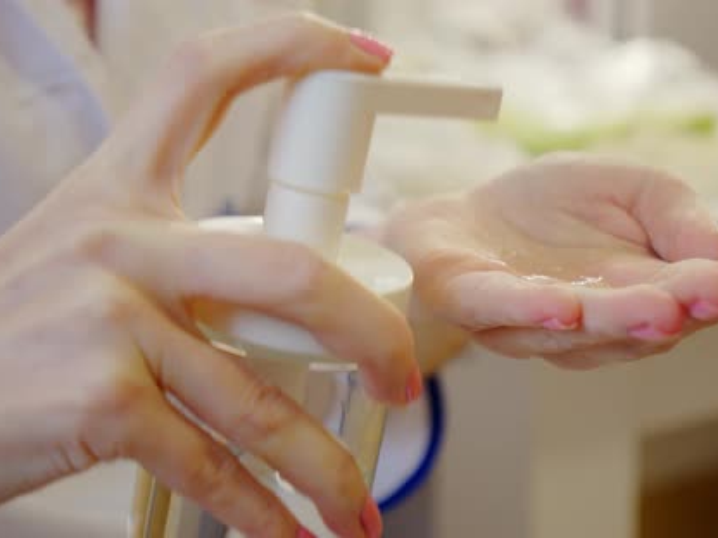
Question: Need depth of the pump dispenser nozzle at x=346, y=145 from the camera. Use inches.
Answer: Around 18.2 inches

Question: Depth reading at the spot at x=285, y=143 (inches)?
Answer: Around 18.3 inches

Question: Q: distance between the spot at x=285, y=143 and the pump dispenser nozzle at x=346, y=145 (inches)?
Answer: Around 0.6 inches

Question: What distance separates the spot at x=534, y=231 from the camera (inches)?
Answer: Around 21.9 inches

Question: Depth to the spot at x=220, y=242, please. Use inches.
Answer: Around 17.1 inches

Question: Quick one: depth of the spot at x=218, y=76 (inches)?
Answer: Around 18.3 inches

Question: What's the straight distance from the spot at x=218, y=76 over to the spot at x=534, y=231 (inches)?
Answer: Around 5.1 inches

